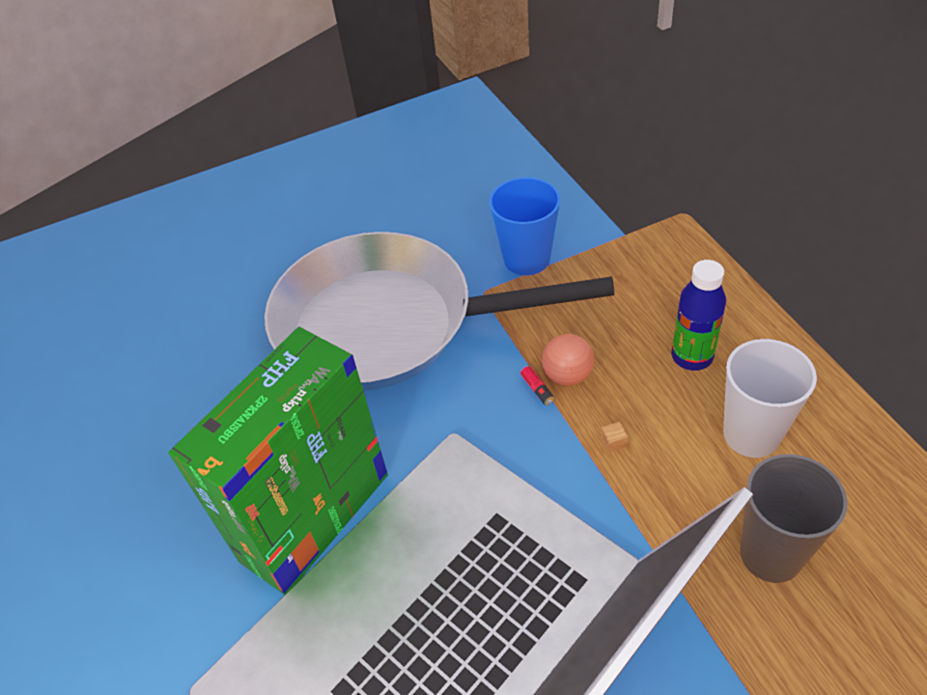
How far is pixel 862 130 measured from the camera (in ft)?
8.405

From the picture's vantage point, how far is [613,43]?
2986mm

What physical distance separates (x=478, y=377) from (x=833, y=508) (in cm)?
39.7

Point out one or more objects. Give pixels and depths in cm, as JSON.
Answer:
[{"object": "bottle", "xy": [699, 318], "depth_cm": 87.6}]

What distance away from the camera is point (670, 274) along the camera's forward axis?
103.8 centimetres

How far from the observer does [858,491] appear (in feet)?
2.722

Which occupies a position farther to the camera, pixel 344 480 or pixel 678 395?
pixel 678 395

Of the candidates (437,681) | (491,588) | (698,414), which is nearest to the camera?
(437,681)

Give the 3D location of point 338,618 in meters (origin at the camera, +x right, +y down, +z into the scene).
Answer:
(-0.115, 0.250, 0.781)

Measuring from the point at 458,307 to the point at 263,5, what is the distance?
238.7cm

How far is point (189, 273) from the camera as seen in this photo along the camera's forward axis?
1.115 meters

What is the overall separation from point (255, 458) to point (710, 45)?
2.716 m

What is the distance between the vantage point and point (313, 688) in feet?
2.433

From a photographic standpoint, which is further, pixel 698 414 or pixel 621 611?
pixel 698 414

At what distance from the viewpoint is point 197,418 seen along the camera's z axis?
37.78 inches

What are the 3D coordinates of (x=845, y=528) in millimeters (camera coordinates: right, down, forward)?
(364, 172, 806)

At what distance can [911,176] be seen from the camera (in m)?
2.414

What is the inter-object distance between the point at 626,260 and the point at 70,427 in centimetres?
68.9
